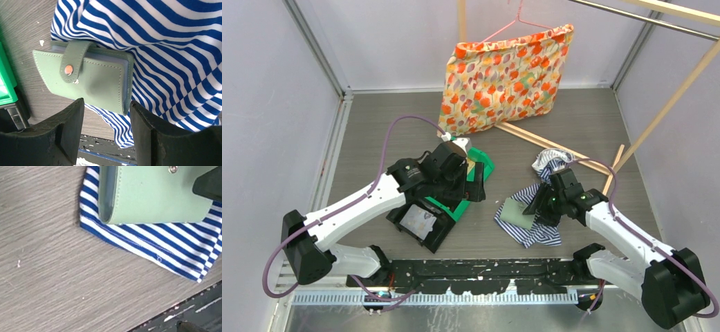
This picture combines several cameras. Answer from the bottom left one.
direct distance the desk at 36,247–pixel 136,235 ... 95 millimetres
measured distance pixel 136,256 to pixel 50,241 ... 89 millimetres
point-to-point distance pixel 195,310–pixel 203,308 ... 10 millimetres
